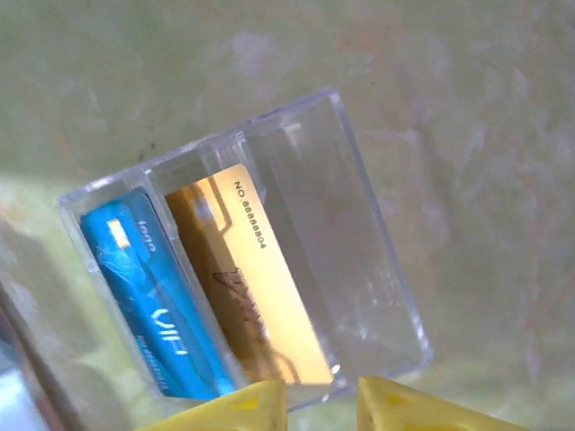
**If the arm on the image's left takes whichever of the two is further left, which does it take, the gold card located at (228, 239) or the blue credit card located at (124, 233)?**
The blue credit card

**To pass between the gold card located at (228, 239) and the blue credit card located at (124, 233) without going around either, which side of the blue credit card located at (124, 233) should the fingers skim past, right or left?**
Right

